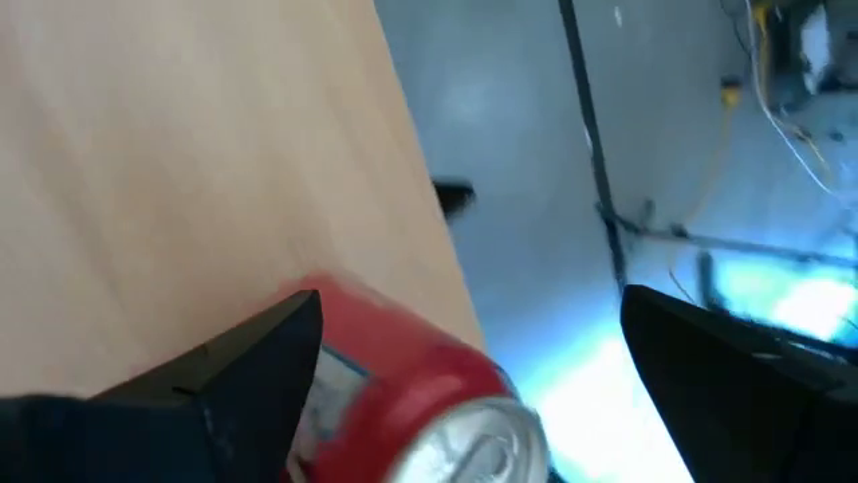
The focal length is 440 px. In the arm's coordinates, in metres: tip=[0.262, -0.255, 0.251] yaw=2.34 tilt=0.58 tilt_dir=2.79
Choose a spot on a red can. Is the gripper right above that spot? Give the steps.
Red can: pixel (401, 389)
Going straight down, the gripper lands at: (332, 257)
Gap right in the picture ≈ -0.013 m (measured in the arm's xy plane; from this camera angle, the point appears right of the landing spot)
Gap up in the picture ≈ -0.022 m
Picture right, in the arm's axes = (cos(yaw), sin(yaw)) = (cos(2.34), sin(2.34)) = (-0.696, 0.718)
Picture up, in the arm's axes = (-sin(yaw), cos(yaw)) = (-0.718, -0.696)
Move = gap right × picture right + gap up × picture up = -0.013 × (-0.696, 0.718) + (-0.022) × (-0.718, -0.696) = (0.025, 0.006) m
New position = tip + move = (0.262, -0.255) + (0.025, 0.006) = (0.287, -0.249) m
Length of the move = √(0.025² + 0.006²) = 0.026 m
Lined up (within 0.02 m)? 0.026 ≥ 0.02, so no
